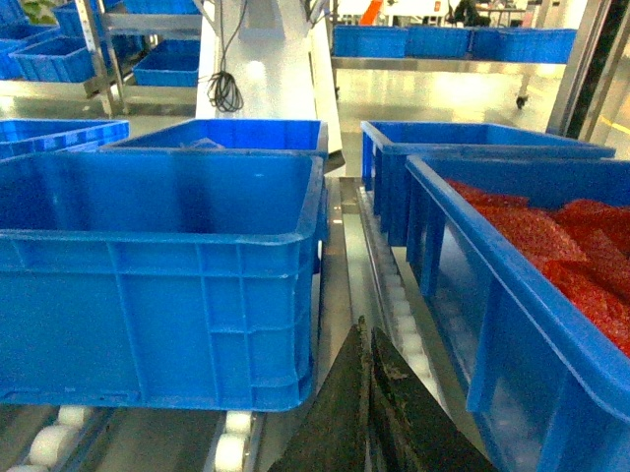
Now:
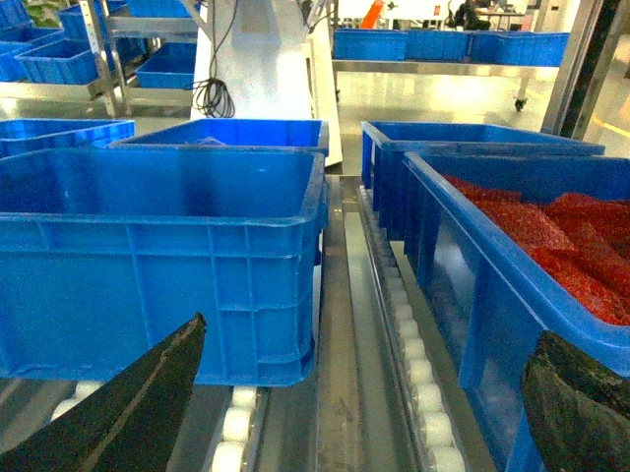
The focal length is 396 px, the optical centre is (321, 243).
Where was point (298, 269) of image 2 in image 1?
[295, 288]
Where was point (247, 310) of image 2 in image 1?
[240, 332]
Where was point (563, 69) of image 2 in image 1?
[570, 66]
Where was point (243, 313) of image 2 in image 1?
[236, 335]
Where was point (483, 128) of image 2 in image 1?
[487, 128]
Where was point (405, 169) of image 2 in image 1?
[407, 174]
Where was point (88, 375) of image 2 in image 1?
[71, 398]
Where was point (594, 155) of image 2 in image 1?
[603, 158]
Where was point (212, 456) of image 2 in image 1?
out of view
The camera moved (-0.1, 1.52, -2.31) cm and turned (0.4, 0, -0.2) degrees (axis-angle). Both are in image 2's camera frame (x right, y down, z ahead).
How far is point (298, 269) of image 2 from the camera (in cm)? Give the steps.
In image 1: (295, 288)
Lens distortion: small
Without the rotation = (295, 288) rotated by (-0.4, 0, 0.2) degrees = (295, 291)
Disparity in y = 291 - 269 = 22 px
Pixels from centre = 291 - 243 = 48 px
Depth = (focal length * move down - pixels from centre * move ahead) / disparity = (396 * 1.52 - 48 * (-2.31)) / 22 = (601.92 - (-110.88)) / 22 = 712.8 / 22 = 32.4 cm
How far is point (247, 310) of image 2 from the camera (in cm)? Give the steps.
In image 1: (240, 332)
Lens distortion: small
Without the rotation = (240, 332) rotated by (-0.4, 0, 0.2) degrees = (240, 335)
Disparity in y = 335 - 310 = 25 px
Pixels from centre = 335 - 243 = 92 px
Depth = (focal length * move down - pixels from centre * move ahead) / disparity = (396 * 1.52 - 92 * (-2.31)) / 25 = (601.92 - (-212.52)) / 25 = 814.44 / 25 = 32.6 cm
